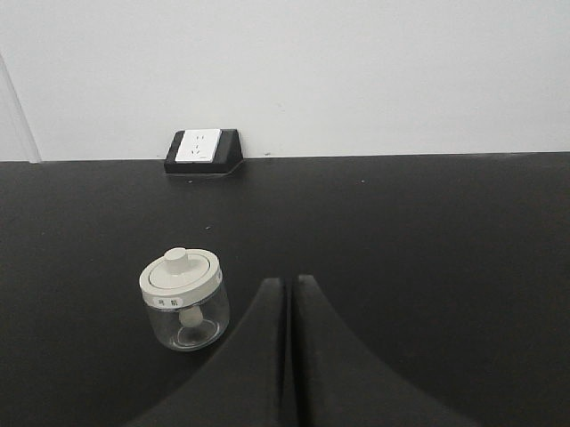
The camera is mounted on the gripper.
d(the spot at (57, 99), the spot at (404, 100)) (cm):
79.5
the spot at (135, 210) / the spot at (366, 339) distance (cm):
51.1
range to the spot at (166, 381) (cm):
42.8
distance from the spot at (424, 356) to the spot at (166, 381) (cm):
24.7
